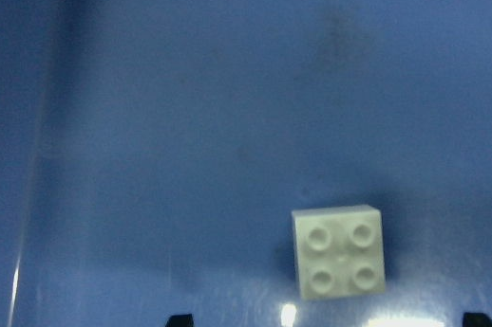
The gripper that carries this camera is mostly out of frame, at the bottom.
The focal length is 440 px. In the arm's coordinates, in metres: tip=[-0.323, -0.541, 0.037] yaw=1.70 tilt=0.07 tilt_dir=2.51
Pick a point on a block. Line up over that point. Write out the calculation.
Block: pixel (338, 240)
Spot straight below the gripper: (322, 295)
Error right in the picture ≈ 0.008 m
Error up in the picture ≈ 0.023 m
Picture right, in the arm's axes = (cos(yaw), sin(yaw)) = (cos(1.70), sin(1.70)) = (-0.129, 0.992)
Picture up, in the arm's axes = (-sin(yaw), cos(yaw)) = (-0.992, -0.129)
Move = error right × picture right + error up × picture up = 0.008 × (-0.129, 0.992) + 0.023 × (-0.992, -0.129) = (-0.024, 0.005) m
Goal = tip + move = (-0.323, -0.541) + (-0.024, 0.005) = (-0.347, -0.536) m
Length of the move = √((-0.024)² + 0.005²) = 0.025 m
Already lined up (within 0.02 m)? 0.025 ≥ 0.02, so no
